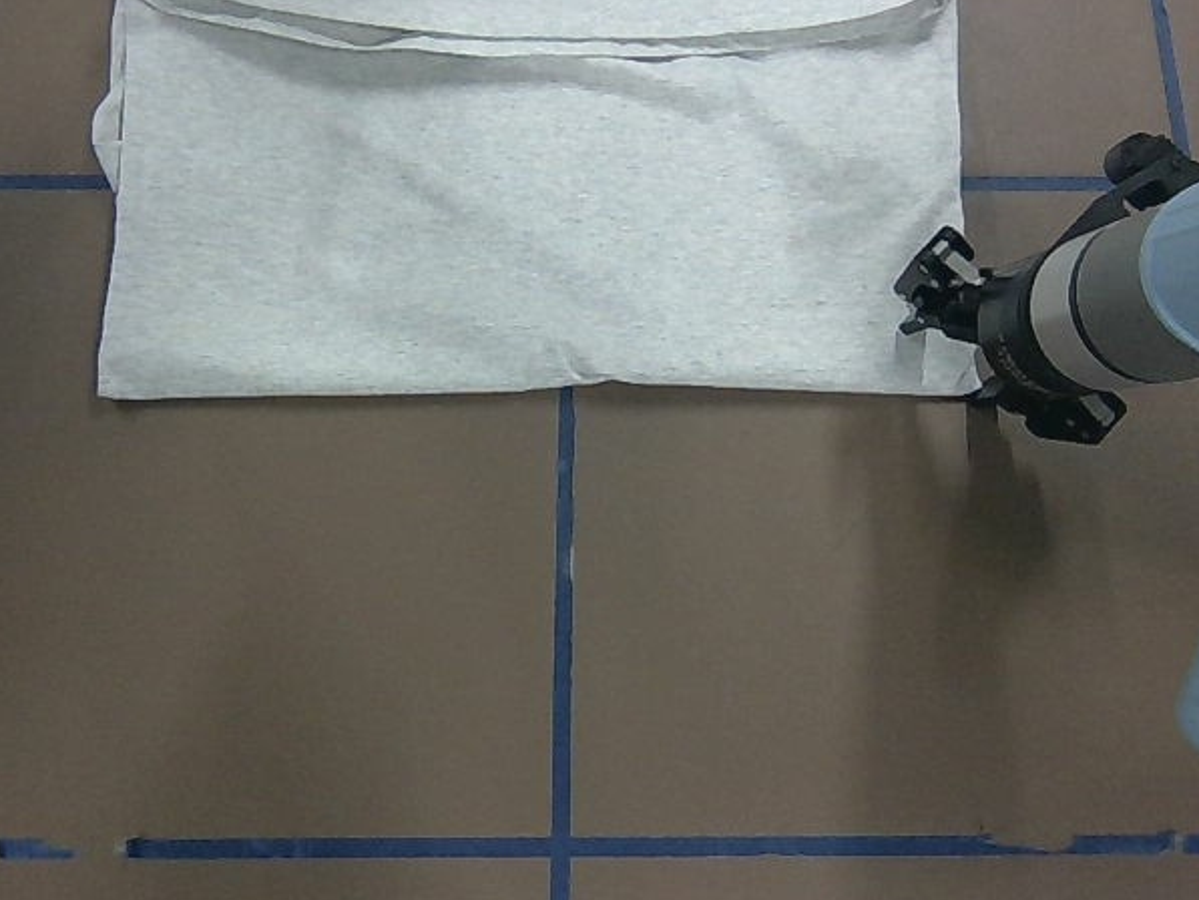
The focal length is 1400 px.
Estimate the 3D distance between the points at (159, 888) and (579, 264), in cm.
42.2
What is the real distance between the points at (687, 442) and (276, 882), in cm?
33.4
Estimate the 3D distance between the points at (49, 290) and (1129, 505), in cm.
66.5
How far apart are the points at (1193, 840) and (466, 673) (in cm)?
40.7
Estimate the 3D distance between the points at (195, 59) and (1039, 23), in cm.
55.6
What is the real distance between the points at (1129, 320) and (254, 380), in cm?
49.7
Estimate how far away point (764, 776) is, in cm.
76.9
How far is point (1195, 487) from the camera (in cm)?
83.1
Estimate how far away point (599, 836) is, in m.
0.761
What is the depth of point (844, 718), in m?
0.786
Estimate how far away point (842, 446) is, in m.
0.841
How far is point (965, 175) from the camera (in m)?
0.892
